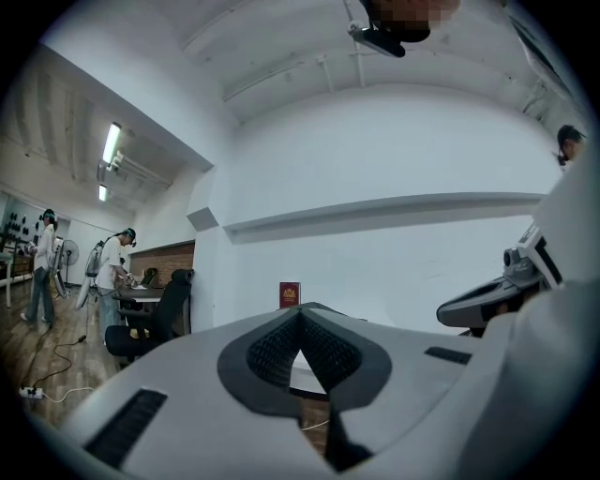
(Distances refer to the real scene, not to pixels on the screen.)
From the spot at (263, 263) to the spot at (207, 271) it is 571 mm.
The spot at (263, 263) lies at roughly 1214 mm from the camera.
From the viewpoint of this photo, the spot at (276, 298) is 1096 mm away.
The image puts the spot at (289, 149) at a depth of 1251 mm.
